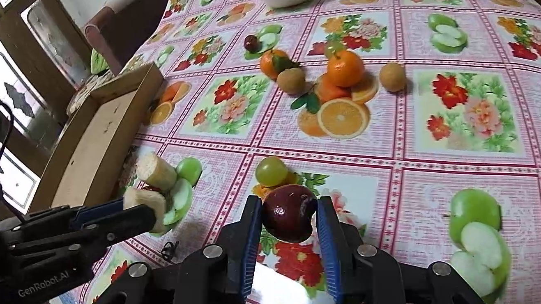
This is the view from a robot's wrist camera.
Suppose a depth sensor read the dark red fruit located at 252,44 as exactly as far away as the dark red apple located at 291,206, and the reading for the dark red apple was accurate. Was the reading for the dark red fruit located at 252,44 too high or too low?
Answer: too low
If the gripper ignored the item closer to the image's top edge, which of the dark red apple or the dark red fruit located at 252,44 would it pick?
Answer: the dark red apple
